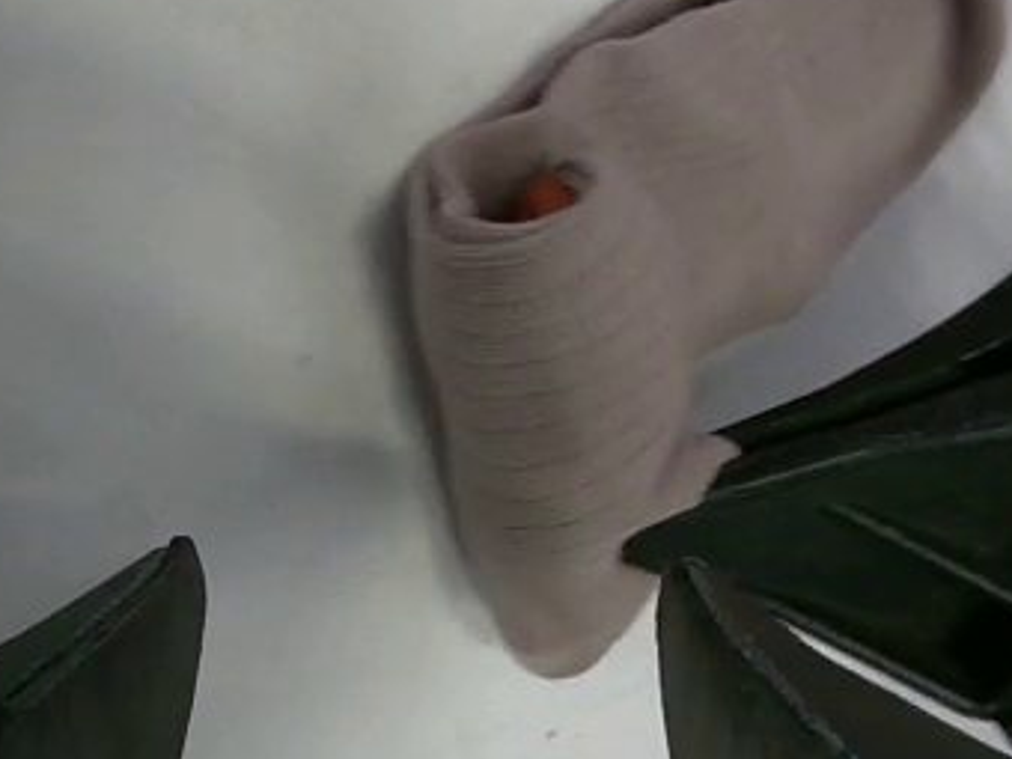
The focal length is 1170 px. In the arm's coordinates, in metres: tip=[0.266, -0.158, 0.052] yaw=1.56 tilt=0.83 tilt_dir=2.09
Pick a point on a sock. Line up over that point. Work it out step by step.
Sock: pixel (721, 132)
Where the gripper would land: (239, 452)
Error right in the picture ≈ 0.105 m
Error up in the picture ≈ 0.033 m
Picture right, in the arm's axes = (cos(yaw), sin(yaw)) = (cos(1.56), sin(1.56)) = (0.011, 1.000)
Picture up, in the arm's axes = (-sin(yaw), cos(yaw)) = (-1.000, 0.011)
Move = error right * picture right + error up * picture up = 0.105 * (0.011, 1.000) + 0.033 * (-1.000, 0.011) = (-0.032, 0.105) m
Target = tip + move = (0.266, -0.158) + (-0.032, 0.105) = (0.234, -0.053) m
Length of the move = sqrt((-0.032)^2 + 0.105^2) = 0.110 m
Lined up to begin with (within 0.02 m)? 0.110 >= 0.02, so no
